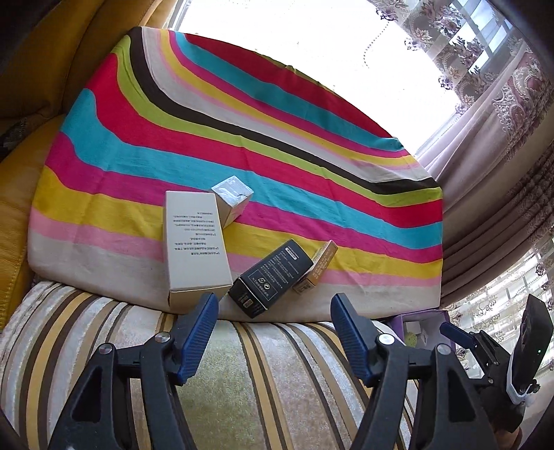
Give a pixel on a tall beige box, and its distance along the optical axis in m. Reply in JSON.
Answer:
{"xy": [196, 248], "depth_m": 0.158}

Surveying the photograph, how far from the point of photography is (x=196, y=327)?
82 millimetres

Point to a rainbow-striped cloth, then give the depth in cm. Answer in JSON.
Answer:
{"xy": [277, 145], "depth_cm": 41.0}

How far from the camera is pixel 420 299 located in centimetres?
37.4

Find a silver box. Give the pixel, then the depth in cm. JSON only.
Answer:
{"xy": [231, 201], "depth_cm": 21.0}

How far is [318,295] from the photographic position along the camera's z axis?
0.828 ft

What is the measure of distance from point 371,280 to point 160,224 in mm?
312

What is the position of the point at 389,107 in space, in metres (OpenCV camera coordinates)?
(0.400, -0.457, 0.555)

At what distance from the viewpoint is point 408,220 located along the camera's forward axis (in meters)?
0.507

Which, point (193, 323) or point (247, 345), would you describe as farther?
point (247, 345)

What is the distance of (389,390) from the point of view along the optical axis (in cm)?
4.7

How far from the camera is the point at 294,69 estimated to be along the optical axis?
1.491 feet

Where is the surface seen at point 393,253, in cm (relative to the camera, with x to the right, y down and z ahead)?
(25.8, 2.9, 40.6)

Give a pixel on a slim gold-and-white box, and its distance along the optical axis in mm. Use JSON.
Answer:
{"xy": [316, 268], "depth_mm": 233}

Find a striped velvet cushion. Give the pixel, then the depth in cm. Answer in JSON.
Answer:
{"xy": [225, 374], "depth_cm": 11.4}

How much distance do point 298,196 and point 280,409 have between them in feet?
0.985

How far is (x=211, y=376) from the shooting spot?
0.108 meters

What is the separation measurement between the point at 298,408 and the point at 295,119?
0.611 m

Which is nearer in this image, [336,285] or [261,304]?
[261,304]

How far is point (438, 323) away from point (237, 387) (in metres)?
0.586

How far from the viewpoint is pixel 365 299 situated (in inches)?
11.36

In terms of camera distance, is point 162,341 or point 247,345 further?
point 247,345

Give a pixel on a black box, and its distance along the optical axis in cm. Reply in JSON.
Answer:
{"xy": [274, 277], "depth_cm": 19.0}
